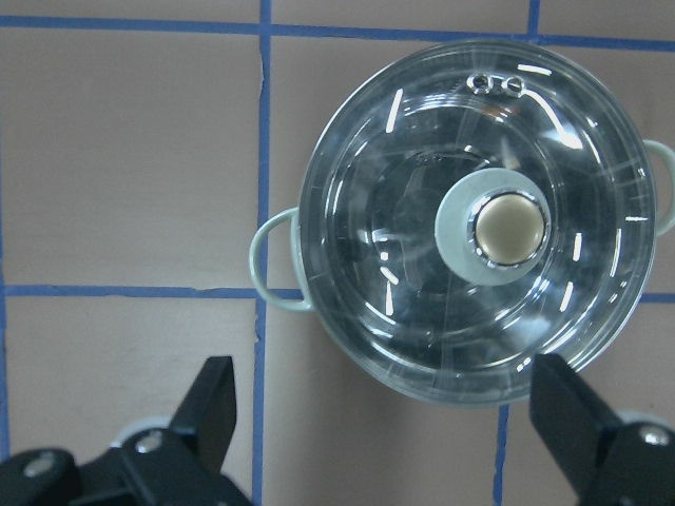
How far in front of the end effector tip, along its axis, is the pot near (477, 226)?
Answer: About 0.120 m.
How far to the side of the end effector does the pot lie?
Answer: Right: 0.057 m.
